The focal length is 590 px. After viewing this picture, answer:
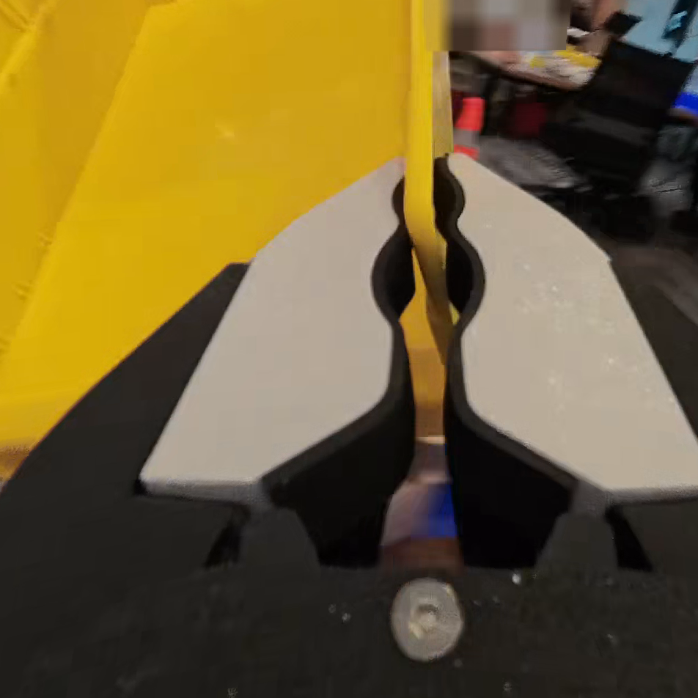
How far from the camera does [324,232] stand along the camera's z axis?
10.1 cm

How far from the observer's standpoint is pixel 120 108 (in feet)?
1.01

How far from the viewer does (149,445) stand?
0.247 ft

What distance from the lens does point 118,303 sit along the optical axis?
0.26 m

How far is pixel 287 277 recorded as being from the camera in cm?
9.3

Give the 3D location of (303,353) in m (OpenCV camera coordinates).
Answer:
(-0.005, -0.001, 0.082)

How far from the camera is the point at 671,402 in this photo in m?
0.07

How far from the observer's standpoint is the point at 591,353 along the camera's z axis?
78mm

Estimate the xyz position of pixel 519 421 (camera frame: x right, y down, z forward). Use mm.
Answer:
(21, 8, 72)

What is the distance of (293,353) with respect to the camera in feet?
0.27

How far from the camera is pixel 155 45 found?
320 mm
